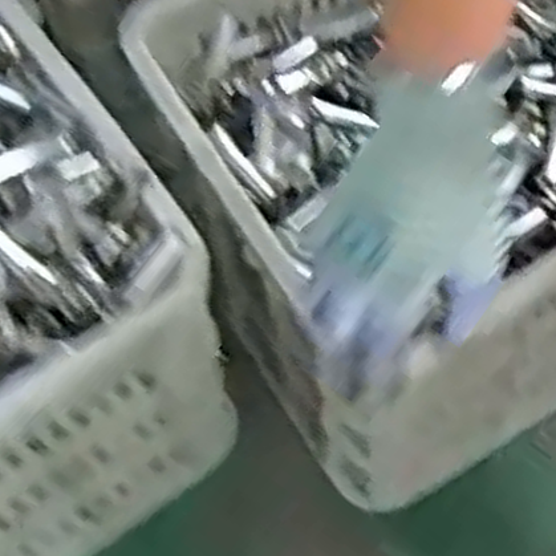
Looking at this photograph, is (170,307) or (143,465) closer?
(170,307)

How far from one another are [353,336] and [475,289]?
63mm

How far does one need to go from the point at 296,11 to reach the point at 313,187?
170 mm

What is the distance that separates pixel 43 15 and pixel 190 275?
377mm

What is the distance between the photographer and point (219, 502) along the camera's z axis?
0.876 meters

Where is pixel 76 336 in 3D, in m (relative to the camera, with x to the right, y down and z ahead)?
(-0.119, 0.034, 0.635)

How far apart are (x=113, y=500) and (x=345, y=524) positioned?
18.8 centimetres

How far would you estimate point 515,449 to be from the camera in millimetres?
872

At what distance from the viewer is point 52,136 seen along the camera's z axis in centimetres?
73.3

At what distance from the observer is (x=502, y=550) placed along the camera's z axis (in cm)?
83.5

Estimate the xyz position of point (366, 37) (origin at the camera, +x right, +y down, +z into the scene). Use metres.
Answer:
(0.073, -0.198, 0.837)

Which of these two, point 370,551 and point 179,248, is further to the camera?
point 370,551

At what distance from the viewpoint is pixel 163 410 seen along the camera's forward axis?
30.01 inches

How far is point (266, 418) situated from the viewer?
2.941 ft

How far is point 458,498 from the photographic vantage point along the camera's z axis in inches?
33.94

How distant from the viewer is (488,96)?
1.440ft

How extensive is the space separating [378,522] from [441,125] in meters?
0.488

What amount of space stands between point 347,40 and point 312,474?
364mm

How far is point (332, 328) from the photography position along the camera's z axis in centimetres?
50.7

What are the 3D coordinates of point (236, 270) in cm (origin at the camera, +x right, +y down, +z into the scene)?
(-3.3, -0.7, 85.5)
